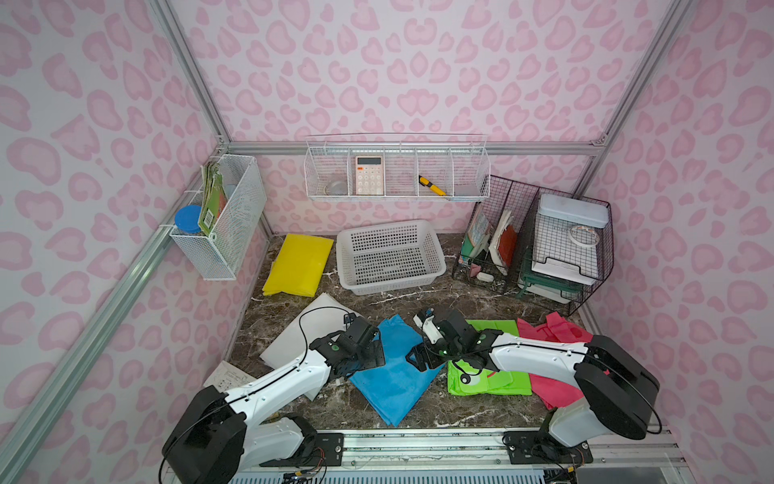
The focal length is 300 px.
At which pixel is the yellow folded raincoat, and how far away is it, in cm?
(298, 266), 112.3 cm
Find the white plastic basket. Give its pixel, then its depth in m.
(378, 257), 1.147 m
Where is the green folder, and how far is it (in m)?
(468, 248), 1.120 m
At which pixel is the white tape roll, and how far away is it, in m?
(575, 228), 0.949 m
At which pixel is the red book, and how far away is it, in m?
(502, 248), 1.082 m
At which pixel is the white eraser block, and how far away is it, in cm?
(481, 276), 104.5 cm
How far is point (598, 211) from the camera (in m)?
0.976
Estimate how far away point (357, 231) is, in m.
1.107
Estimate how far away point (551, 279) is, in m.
0.955
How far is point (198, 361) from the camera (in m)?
0.852
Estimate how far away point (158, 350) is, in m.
0.717
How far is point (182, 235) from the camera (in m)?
0.692
